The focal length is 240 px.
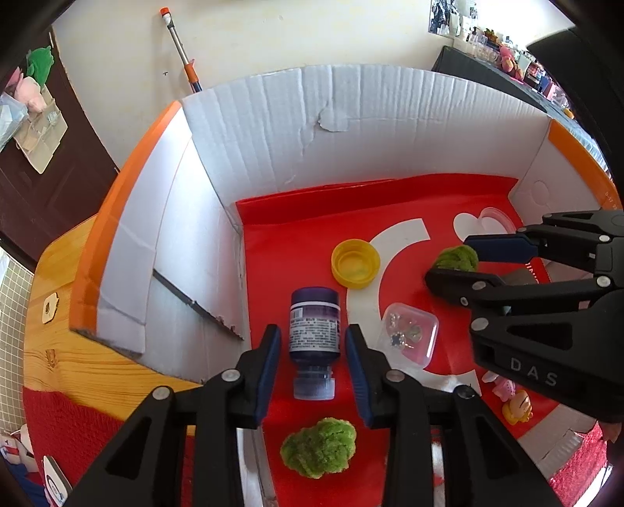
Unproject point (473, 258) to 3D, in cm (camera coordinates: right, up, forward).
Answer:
(9.7, 0.6, 11.6)

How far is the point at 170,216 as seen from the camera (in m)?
0.079

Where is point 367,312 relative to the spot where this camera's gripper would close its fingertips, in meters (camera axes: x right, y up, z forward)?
(0.035, 0.008, 0.005)

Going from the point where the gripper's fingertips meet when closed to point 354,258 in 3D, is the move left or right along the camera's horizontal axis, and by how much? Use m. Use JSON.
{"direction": "right", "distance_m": 0.028}

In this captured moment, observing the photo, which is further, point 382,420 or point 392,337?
point 392,337

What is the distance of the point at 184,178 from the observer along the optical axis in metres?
0.092

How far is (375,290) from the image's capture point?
142 mm

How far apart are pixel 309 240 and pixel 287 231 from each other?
17 mm

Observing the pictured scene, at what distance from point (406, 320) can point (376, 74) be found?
0.438ft

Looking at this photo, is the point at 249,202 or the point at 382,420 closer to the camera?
the point at 382,420

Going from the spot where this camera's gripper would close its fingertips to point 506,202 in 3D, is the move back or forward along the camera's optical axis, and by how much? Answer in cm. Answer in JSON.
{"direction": "forward", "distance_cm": 3.0}

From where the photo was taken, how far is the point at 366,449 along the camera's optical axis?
0.097 meters

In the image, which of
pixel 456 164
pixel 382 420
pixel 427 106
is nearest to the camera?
pixel 382 420

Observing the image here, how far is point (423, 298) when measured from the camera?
5.37 inches

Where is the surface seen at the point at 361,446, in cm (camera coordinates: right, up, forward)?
(2.8, -9.6, 9.9)

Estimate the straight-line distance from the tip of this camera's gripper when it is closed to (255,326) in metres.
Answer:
0.033

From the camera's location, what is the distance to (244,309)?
0.144 metres

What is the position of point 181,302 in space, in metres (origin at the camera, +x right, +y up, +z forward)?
(-0.050, -0.014, 0.083)

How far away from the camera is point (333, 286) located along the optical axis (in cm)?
14.4

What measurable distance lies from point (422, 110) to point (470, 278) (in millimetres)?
99

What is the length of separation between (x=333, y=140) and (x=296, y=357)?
0.117 meters

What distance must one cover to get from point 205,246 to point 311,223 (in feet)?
0.262

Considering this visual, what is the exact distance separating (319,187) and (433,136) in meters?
0.085

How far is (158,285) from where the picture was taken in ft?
0.222

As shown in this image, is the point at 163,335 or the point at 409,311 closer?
the point at 163,335

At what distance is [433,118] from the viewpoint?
0.109 metres

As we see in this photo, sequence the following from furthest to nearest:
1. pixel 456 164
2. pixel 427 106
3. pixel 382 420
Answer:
pixel 456 164, pixel 427 106, pixel 382 420
